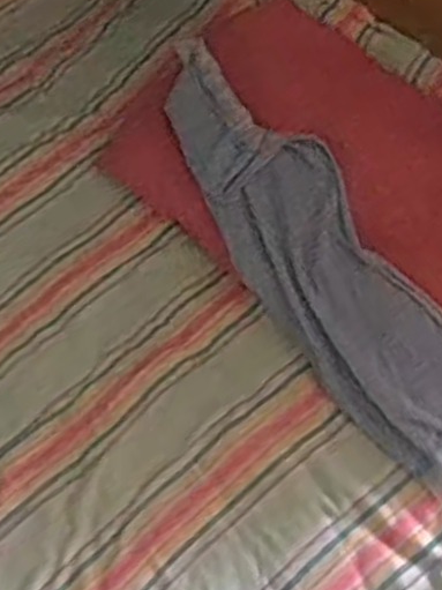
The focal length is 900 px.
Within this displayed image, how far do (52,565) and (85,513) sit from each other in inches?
2.60

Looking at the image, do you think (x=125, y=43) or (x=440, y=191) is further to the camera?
(x=125, y=43)

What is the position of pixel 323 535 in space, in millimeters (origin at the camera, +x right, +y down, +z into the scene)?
(121, 276, 1090)

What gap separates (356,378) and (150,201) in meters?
0.383

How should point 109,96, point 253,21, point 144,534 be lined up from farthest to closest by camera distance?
point 109,96
point 253,21
point 144,534

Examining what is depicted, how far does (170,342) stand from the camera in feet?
3.999

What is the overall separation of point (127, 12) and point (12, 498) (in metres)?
0.758

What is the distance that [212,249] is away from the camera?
123.9cm

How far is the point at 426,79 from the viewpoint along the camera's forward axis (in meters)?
1.272

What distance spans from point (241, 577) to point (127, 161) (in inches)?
22.32

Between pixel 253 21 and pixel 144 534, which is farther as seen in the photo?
pixel 253 21

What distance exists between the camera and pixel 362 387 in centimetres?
110.9

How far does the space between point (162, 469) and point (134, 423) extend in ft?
0.229

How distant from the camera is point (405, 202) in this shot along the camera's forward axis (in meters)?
1.131

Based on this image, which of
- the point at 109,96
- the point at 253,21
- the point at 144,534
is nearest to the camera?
the point at 144,534

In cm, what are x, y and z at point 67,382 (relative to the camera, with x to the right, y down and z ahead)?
(-20.1, 11.2, 122.9)

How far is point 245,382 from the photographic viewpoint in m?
1.177

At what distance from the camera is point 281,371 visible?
3.839 feet

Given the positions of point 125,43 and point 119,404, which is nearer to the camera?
point 119,404

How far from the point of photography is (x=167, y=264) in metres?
1.254

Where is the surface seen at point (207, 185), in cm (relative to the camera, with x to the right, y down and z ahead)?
(-1.9, -14.8, 121.0)

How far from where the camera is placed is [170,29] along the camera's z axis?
140.8cm

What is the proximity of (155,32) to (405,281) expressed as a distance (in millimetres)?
607
